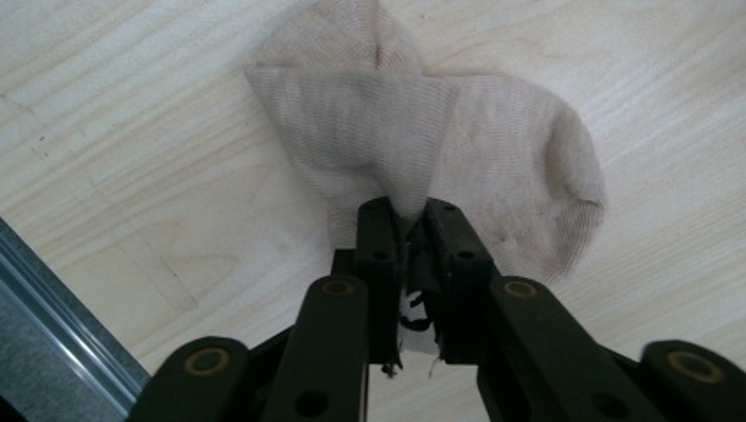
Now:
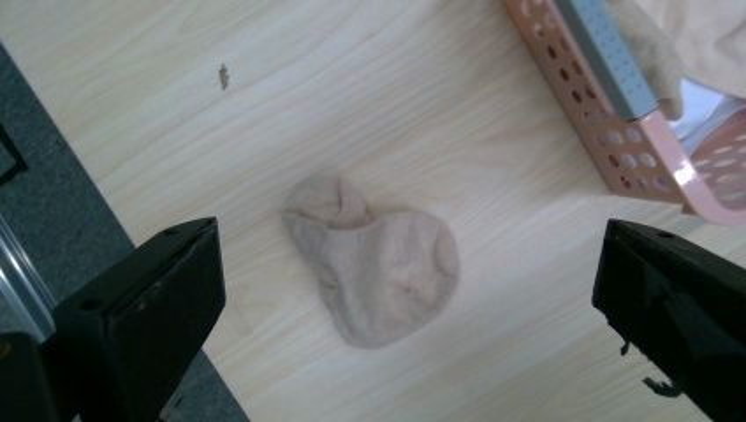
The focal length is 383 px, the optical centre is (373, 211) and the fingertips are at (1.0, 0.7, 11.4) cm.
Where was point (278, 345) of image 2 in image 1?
[248, 325]
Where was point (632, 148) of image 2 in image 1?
out of view
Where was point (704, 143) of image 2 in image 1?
out of view
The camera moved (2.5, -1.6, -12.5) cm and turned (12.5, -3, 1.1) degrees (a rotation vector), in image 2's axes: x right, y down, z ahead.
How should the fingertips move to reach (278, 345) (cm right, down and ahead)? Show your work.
Match in image 1: (248, 325)
Lens distortion: small
Without the rotation = (248, 325) rotated by (-12.5, 3, -1.1) degrees = (262, 424)
Disparity in y = 424 - 345 = 79 px
Pixels from centre = 424 - 211 = 213 px
Depth = (focal length · move down - pixels from centre · move ahead) / disparity = (383 · (-1.6) - 213 · (-12.5)) / 79 = (-612.8 - (-2662.5)) / 79 = 2049.7 / 79 = 25.9 cm
Right of the camera = (x - centre x) · depth / focal length = (278 - 373) · 25.9 / 383 = -6.4 cm
Down from the camera = (y - centre y) · depth / focal length = (345 - 211) · 25.9 / 383 = 9.1 cm
From the fingertips = (right, down, depth) - fingertips = (-6.4, 9.1, 25.9) - (1.0, 0.7, 11.4) = (-7.4, 8.4, 14.5) cm
Is that point where the fingertips would close? no
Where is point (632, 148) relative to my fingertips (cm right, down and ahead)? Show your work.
Match in image 1: out of view, so can't triangulate
Depth ≈ 20.5 cm
Right of the camera = (x - centre x) · depth / focal length = (632 - 373) · 20.5 / 383 = 13.9 cm
Down from the camera = (y - centre y) · depth / focal length = (148 - 211) · 20.5 / 383 = -3.4 cm
From the fingertips = (right, down, depth) - fingertips = (13.9, -3.4, 20.5) - (1.0, 0.7, 11.4) = (12.9, -4.1, 9.1) cm
Is that point where the fingertips would close? no
